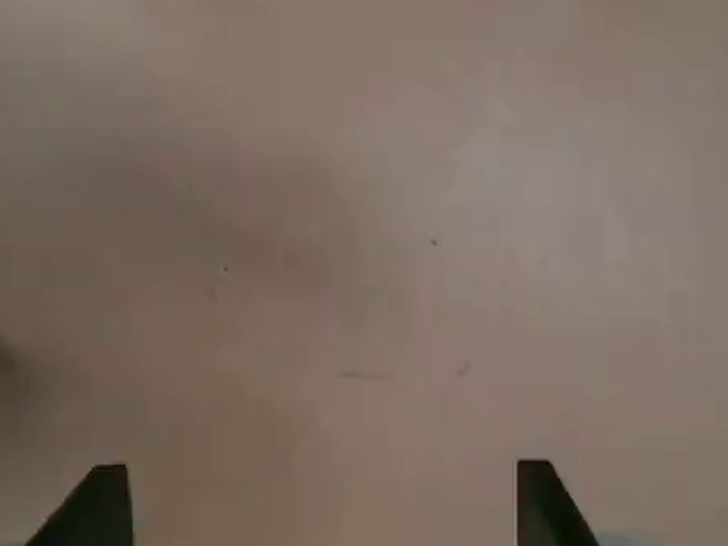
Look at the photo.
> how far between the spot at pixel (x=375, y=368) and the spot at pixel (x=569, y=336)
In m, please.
0.125 m
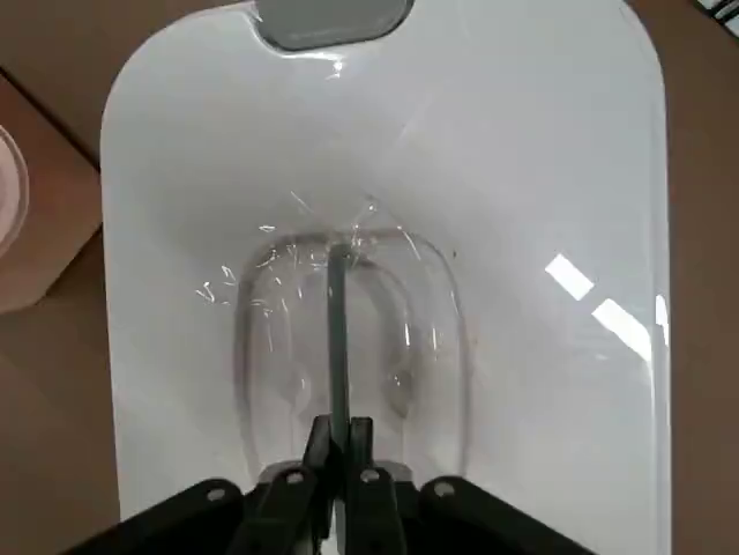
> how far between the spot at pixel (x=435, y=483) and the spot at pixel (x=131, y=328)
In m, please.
0.153 m
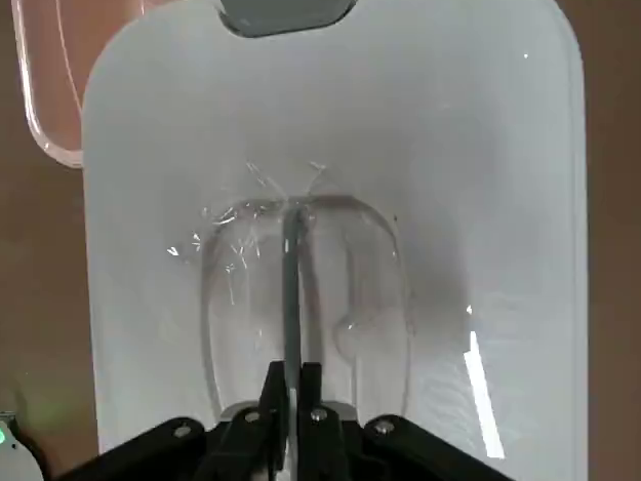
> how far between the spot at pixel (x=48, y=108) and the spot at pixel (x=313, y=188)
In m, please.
0.301 m
